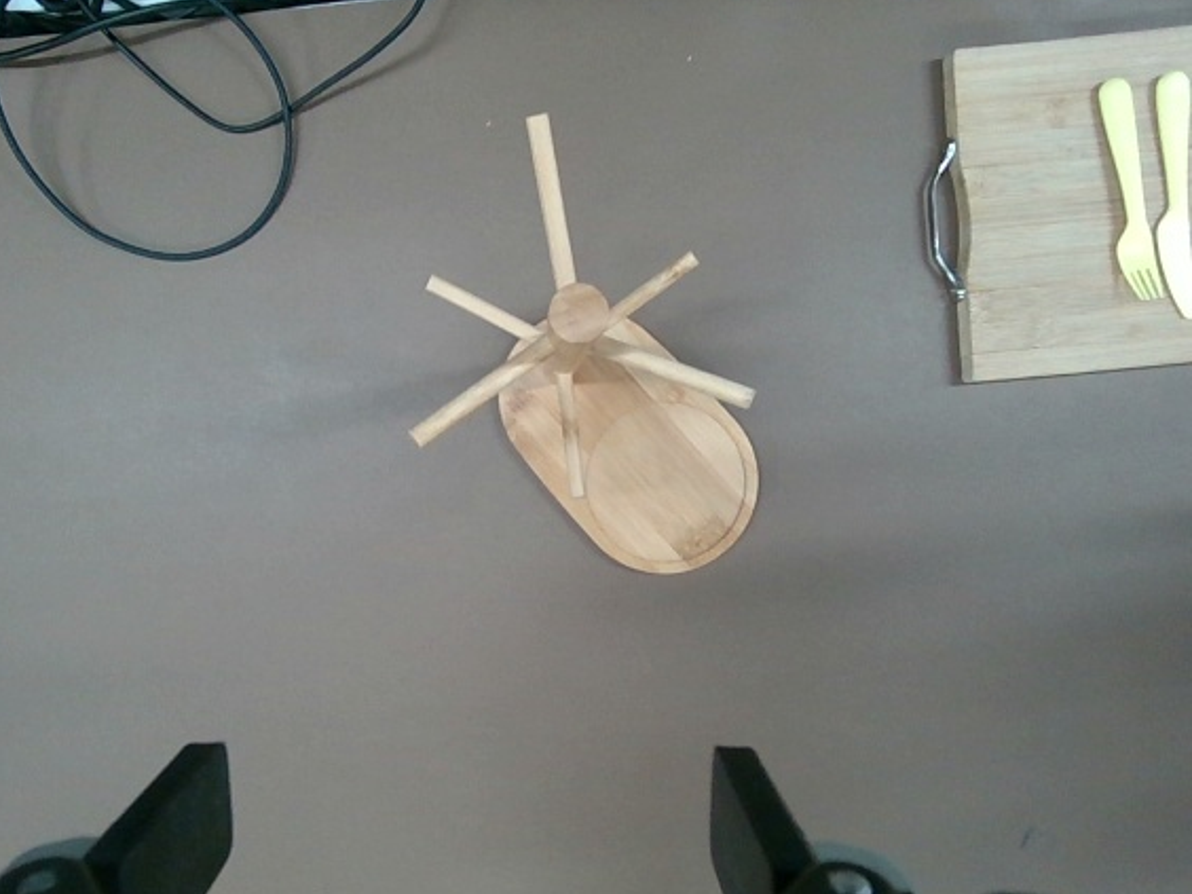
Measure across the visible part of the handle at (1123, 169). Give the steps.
Actual span ≈ 10.1 cm
Opposite edges: (1113, 78), (1129, 221)
Apparent span = √((1129 − 1113)² + (221 − 78)²) = 144 px
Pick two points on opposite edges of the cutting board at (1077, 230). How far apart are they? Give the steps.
Actual span ≈ 23.6 cm
Opposite edges: (1067, 40), (1085, 370)
Apparent span = √((1085 − 1067)² + (370 − 40)²) = 330 px
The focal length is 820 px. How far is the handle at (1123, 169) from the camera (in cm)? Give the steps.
Distance = focal length × actual span / apparent span = 820 × 10.1 / 144 = 57.5 cm
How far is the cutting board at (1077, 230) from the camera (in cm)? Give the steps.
Distance = focal length × actual span / apparent span = 820 × 23.6 / 330 = 58.6 cm
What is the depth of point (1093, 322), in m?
0.596
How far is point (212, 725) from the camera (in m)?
0.634
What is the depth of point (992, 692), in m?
0.630
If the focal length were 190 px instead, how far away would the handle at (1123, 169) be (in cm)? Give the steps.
Distance = focal length × actual span / apparent span = 190 × 10.1 / 144 = 13.3 cm
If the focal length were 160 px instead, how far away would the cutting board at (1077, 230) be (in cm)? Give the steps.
Distance = focal length × actual span / apparent span = 160 × 23.6 / 330 = 11.4 cm
